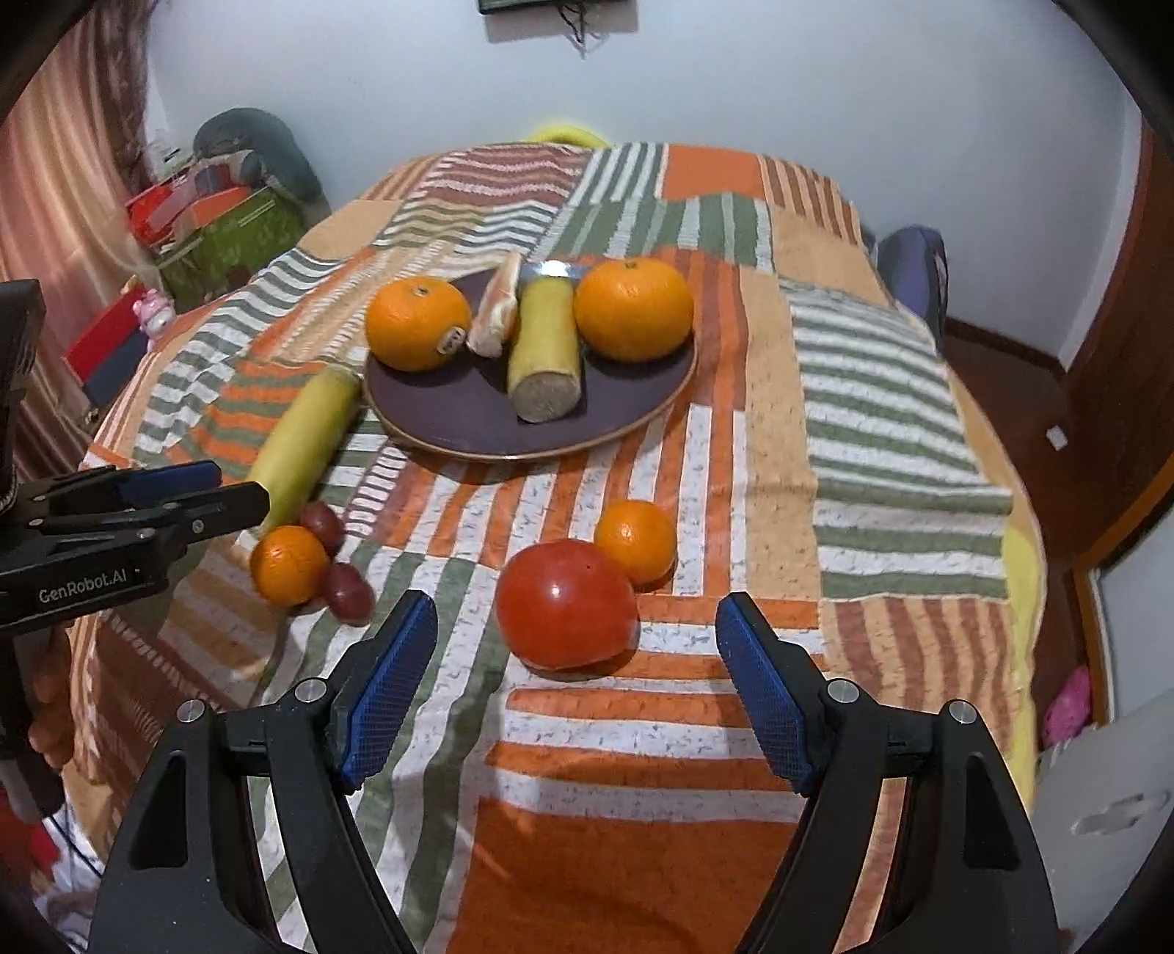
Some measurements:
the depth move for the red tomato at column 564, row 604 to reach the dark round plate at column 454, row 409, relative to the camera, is farther
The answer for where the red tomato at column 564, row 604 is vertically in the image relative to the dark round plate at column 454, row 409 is down.
